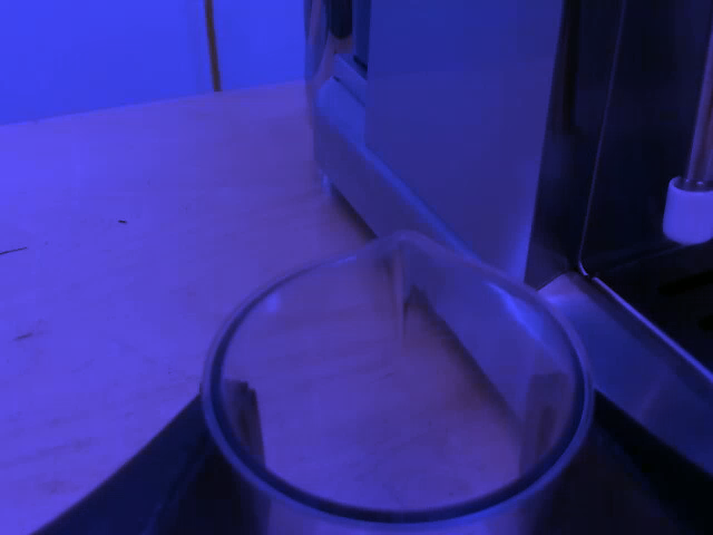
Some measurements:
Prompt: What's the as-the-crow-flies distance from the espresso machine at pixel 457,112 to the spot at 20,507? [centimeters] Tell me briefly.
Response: Roughly 18.1 cm.

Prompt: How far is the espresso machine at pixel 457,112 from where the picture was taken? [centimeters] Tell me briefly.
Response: I'd estimate 21.3 cm.

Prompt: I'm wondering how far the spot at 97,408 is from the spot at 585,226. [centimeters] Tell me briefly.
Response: ~17.4 cm

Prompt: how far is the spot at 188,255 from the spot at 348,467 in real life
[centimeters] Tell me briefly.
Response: It's about 14.2 cm.

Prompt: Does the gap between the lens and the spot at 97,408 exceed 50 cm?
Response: no

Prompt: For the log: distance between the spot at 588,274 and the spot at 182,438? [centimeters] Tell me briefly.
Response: Somewhere around 14.7 cm.

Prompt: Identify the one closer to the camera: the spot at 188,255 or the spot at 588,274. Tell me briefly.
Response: The spot at 588,274 is nearer the lens.

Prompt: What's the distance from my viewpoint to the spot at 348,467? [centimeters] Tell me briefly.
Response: Depth: 21.3 cm.

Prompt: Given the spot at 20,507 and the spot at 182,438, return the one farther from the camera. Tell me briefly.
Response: Farther: the spot at 20,507

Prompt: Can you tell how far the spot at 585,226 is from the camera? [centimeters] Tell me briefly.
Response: The camera is 20.0 cm from the spot at 585,226.

